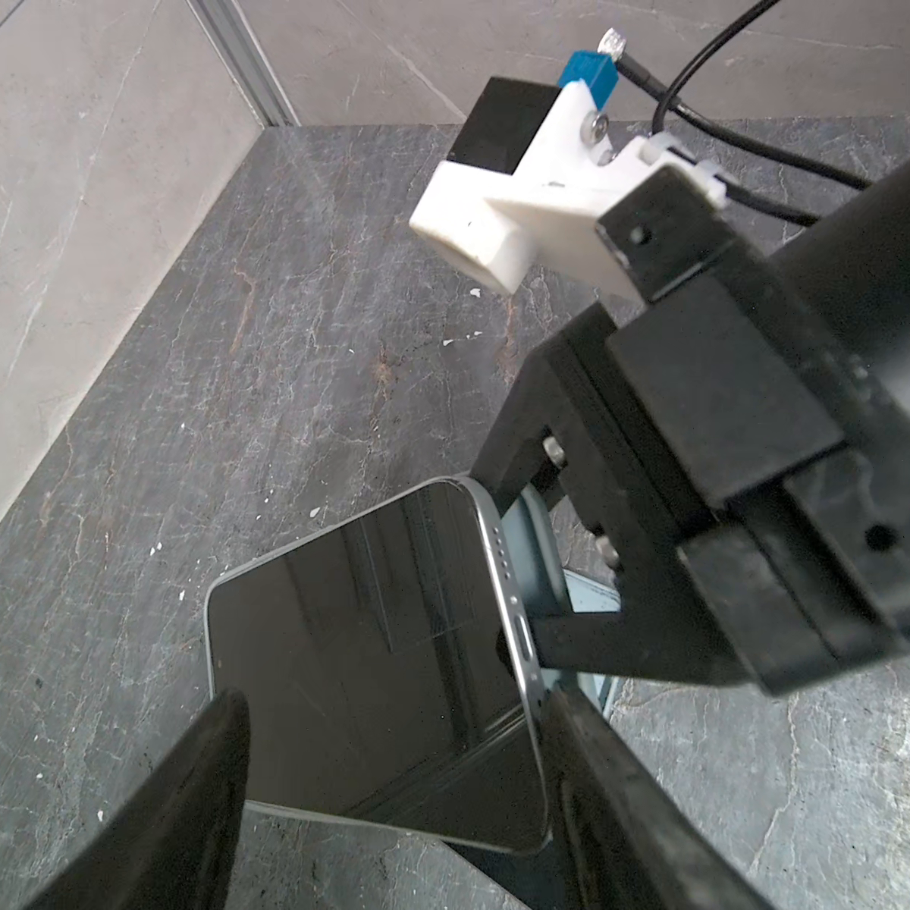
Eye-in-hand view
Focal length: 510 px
Measured along the approach axis, the fingertips are short of the phone @ <367, 636> by 3.4 centimetres.
The off-center distance of the phone @ <367, 636> from the gripper centerline is 0.6 centimetres to the left.
